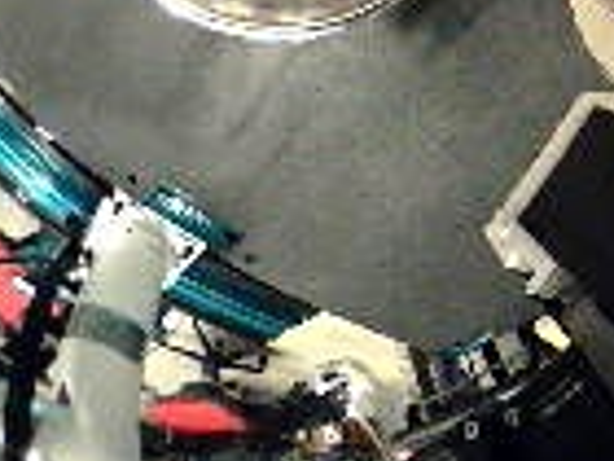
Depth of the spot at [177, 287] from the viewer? 59.2 cm
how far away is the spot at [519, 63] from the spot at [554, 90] 5.0 cm
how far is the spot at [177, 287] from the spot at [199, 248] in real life 14.6 cm
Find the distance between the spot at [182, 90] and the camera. 25.2 cm
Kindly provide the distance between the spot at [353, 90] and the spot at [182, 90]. 13.4 cm
